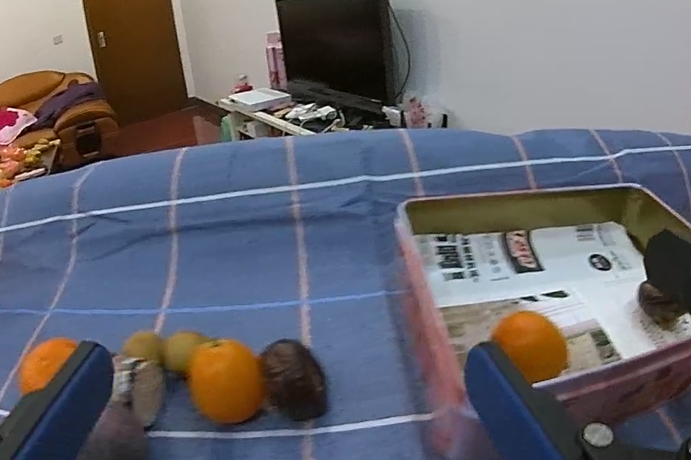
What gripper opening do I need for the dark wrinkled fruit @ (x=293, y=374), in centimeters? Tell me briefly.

The span of the dark wrinkled fruit @ (x=293, y=374) from edge to edge is 2.6 centimeters.

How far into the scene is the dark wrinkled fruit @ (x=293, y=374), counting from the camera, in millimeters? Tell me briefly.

From the lens, the dark wrinkled fruit @ (x=293, y=374) is about 174 millimeters away.

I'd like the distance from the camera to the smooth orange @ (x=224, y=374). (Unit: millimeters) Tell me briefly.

The estimated depth of the smooth orange @ (x=224, y=374) from the camera is 176 millimeters.

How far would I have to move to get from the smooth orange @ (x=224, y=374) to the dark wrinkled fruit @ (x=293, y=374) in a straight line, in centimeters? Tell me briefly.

The smooth orange @ (x=224, y=374) and the dark wrinkled fruit @ (x=293, y=374) are 3.0 centimeters apart.

